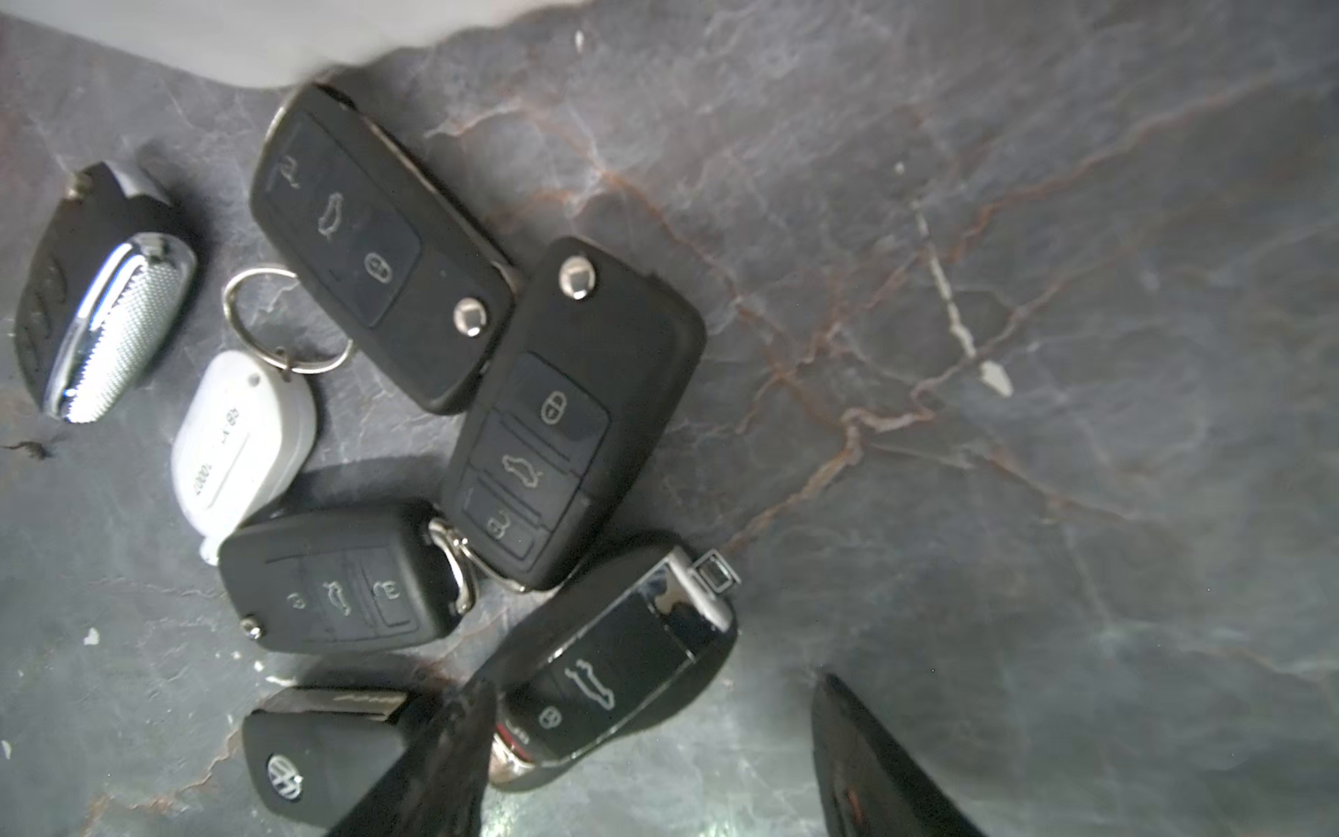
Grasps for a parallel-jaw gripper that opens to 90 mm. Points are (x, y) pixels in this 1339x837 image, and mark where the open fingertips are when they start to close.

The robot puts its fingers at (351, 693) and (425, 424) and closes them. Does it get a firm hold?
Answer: No

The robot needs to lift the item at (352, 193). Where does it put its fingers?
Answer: [[403, 459], [534, 105]]

